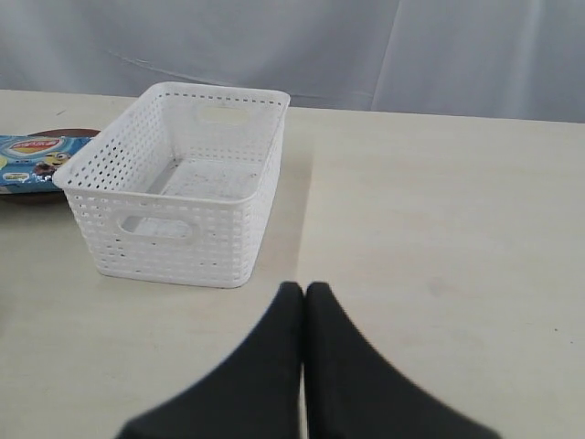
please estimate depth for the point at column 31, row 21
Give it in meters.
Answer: 0.917 meters
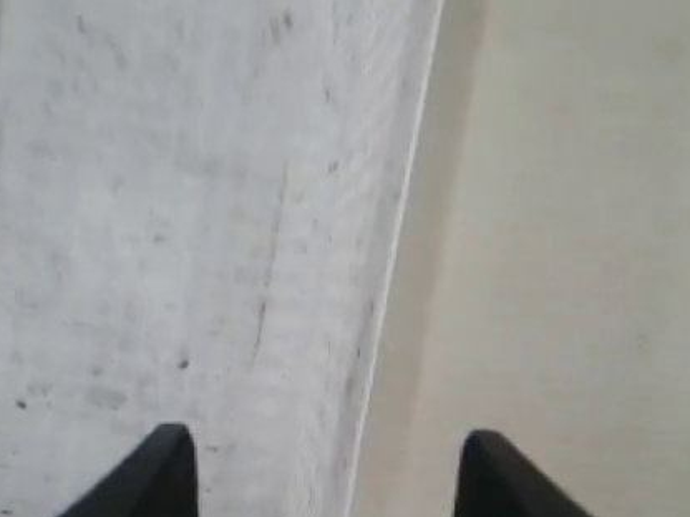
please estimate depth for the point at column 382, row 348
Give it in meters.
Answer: 0.272 meters
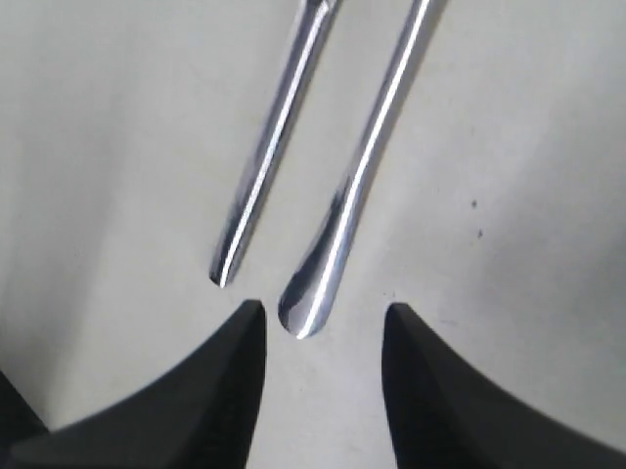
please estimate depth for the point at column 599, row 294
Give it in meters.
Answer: 0.128 meters
